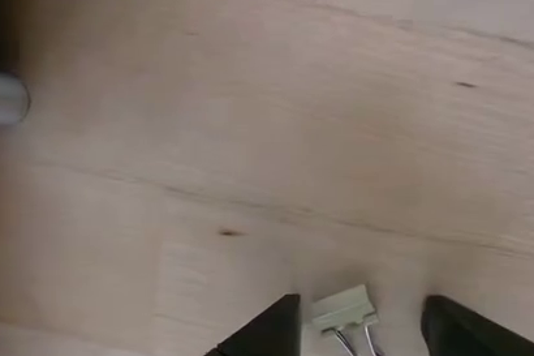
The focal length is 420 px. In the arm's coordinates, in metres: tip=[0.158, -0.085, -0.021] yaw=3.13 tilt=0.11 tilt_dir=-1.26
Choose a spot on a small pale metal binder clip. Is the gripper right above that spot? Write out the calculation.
Small pale metal binder clip: at (351, 326)
Where the gripper would land: (354, 311)
Gap right in the image ~ -0.001 m
Gap up in the image ~ -0.004 m
Image right, in the arm's axes = (cos(yaw), sin(yaw)) = (cos(3.13), sin(3.13)) = (-1.000, 0.012)
Image up, in the arm's axes = (-sin(yaw), cos(yaw)) = (-0.012, -1.000)
Move = gap right * image right + gap up * image up = -0.001 * (-1.000, 0.012) + (-0.004) * (-0.012, -1.000) = (0.001, 0.004) m
Goal = tip + move = (0.158, -0.085) + (0.001, 0.004) = (0.159, -0.081) m
Length of the move = sqrt(0.001**2 + 0.004**2) = 0.004 m
Lined up (within 0.02 m)? 0.004 < 0.02, so yes
